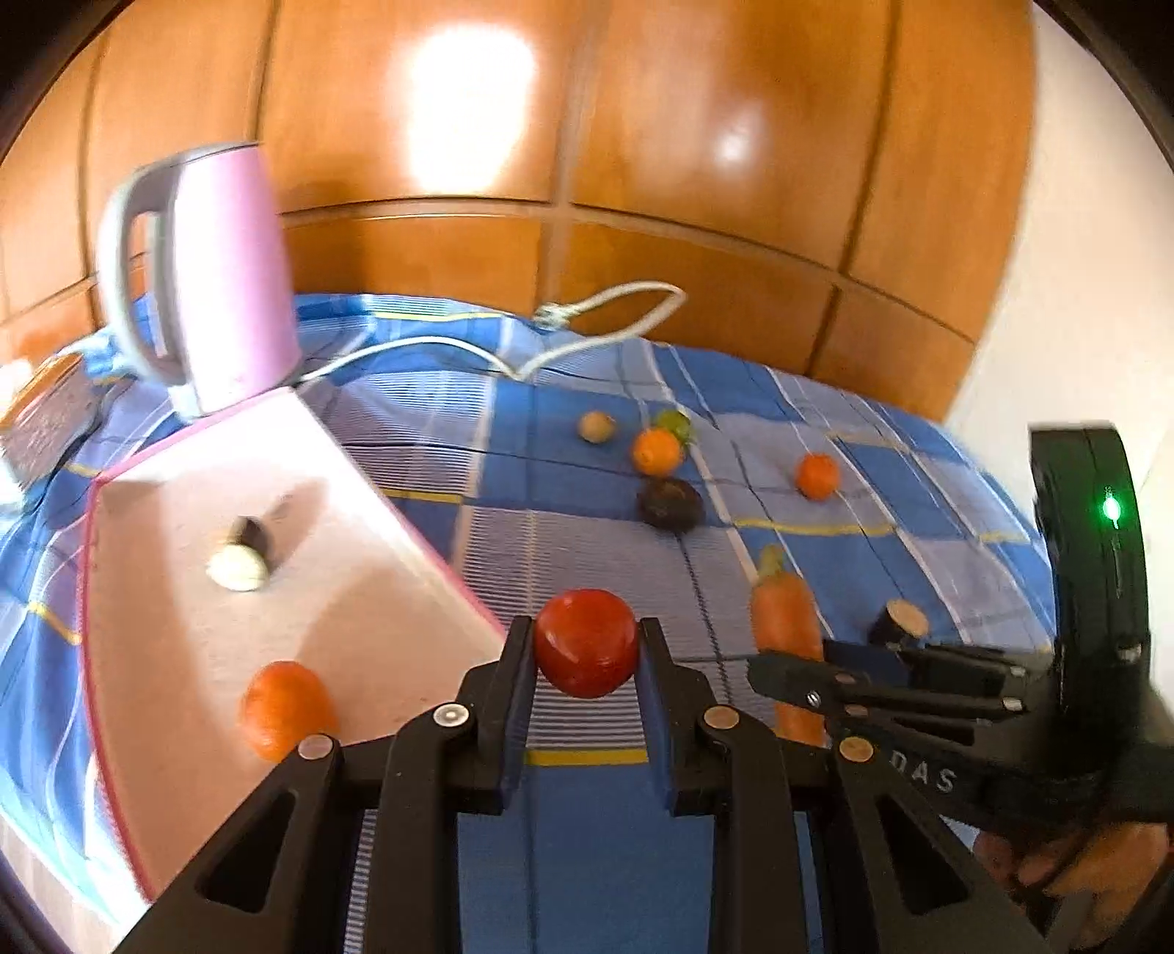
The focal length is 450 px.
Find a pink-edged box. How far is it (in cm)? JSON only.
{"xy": [360, 601], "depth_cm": 19.7}
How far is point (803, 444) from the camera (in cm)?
40.5
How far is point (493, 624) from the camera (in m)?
0.167
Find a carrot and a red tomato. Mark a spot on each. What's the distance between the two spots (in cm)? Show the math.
Carrot: at (784, 621), depth ≈ 16.5 cm
Red tomato: at (585, 634), depth ≈ 10.9 cm
Gap in the image plane ≈ 8.2 cm
Depth gap = 16.5 − 10.9 = 5.6 cm
Straight-line distance = √(gap in the image plane² + depth gap²) = √(8.2² + 5.6²) = 9.9 cm
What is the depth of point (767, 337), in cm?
54.3
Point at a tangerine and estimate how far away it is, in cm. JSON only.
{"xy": [287, 704], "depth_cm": 12.3}
